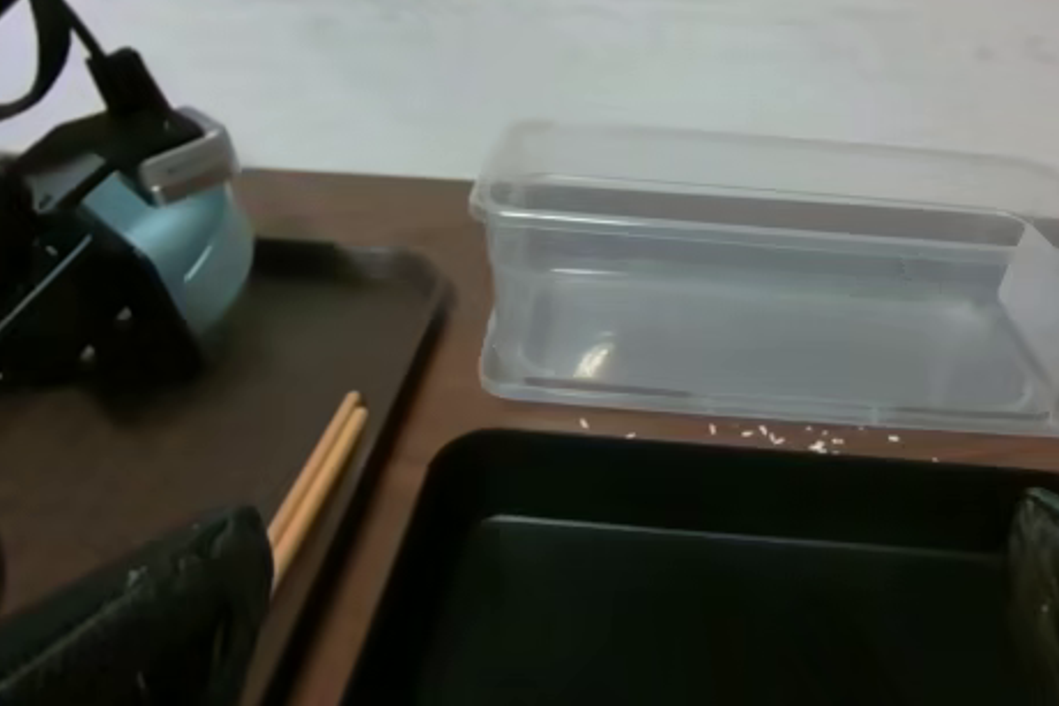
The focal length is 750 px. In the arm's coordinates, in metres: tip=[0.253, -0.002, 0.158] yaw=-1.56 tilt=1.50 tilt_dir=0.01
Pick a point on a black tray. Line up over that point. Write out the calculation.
Black tray: pixel (631, 571)
Spot straight below the gripper: below the image
Gap right in the image ≈ 0.009 m
Gap up in the image ≈ 0.137 m
Image right, in the arm's axes = (cos(yaw), sin(yaw)) = (cos(-1.56), sin(-1.56)) = (0.011, -1.000)
Image up, in the arm's axes = (-sin(yaw), cos(yaw)) = (1.000, 0.011)
Move = gap right · image right + gap up · image up = 0.009 · (0.011, -1.000) + 0.137 · (1.000, 0.011) = (0.137, -0.007) m
Target = tip + move = (0.253, -0.002) + (0.137, -0.007) = (0.390, -0.009) m
Distance to move = √(0.137² + (-0.007)²) = 0.137 m
Lined up to begin with (within 0.02 m)? 0.137 ≥ 0.02, so no
